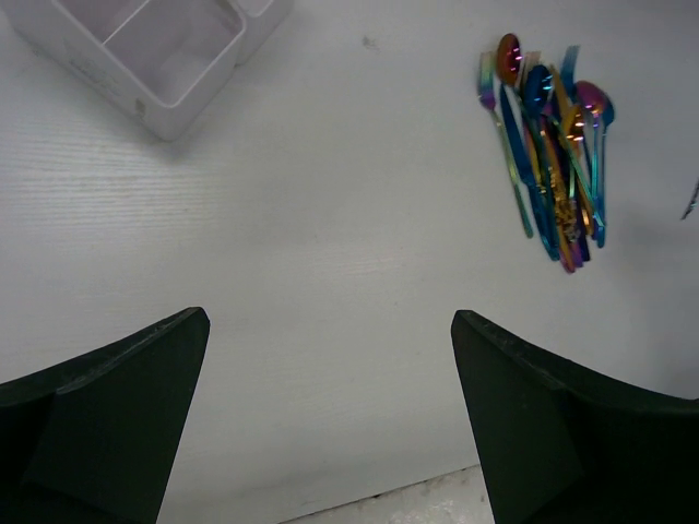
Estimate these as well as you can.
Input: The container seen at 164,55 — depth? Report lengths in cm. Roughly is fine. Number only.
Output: 34
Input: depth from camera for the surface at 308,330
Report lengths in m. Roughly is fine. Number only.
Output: 0.38
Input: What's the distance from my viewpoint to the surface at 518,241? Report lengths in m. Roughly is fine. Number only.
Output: 0.47
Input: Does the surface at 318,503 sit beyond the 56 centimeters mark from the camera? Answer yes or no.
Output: No.
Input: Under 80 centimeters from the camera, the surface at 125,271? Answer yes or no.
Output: Yes.
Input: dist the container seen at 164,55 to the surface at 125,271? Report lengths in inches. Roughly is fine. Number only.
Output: 7
